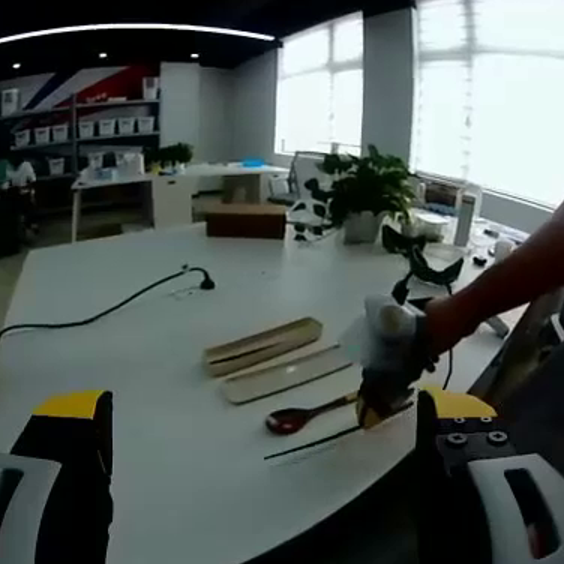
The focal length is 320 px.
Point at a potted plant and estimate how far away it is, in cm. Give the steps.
Pixel: (369, 186)
Opposite edges: (328, 156), (386, 213)
Size in pixels = √((386 - 328)² + (213 - 156)²) = 81 px
Physical size ≈ 30.2 cm
Distance = focal length · physical size / size in pixels = 320 · 30.2 / 81 = 119.3 cm
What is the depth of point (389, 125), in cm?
297.0
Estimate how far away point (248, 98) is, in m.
5.456
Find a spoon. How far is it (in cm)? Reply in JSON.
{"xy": [282, 422], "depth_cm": 38.3}
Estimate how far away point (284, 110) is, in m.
4.667
